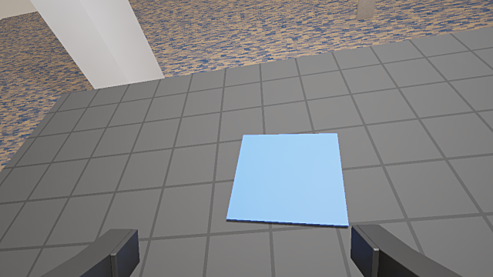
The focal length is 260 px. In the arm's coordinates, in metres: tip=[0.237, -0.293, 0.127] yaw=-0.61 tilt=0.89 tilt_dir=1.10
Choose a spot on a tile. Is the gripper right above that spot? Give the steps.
Tile: pixel (289, 181)
Going straight down, the gripper lands at: (260, 276)
Offset right in the image: about 0.025 m
Offset up in the image: about 0.060 m
Image right, in the arm's axes = (cos(yaw), sin(yaw)) = (cos(-0.61), sin(-0.61)) = (0.820, -0.573)
Image up, in the arm's axes = (-sin(yaw), cos(yaw)) = (0.573, 0.820)
Move = offset right * image right + offset up * image up = 0.025 * (0.820, -0.573) + 0.060 * (0.573, 0.820) = (0.055, 0.035) m
Target = tip + move = (0.237, -0.293) + (0.055, 0.035) = (0.292, -0.258) m
Distance to move = sqrt(0.055^2 + 0.035^2) = 0.065 m
Lined up (within 0.02 m)? 0.065 >= 0.02, so no
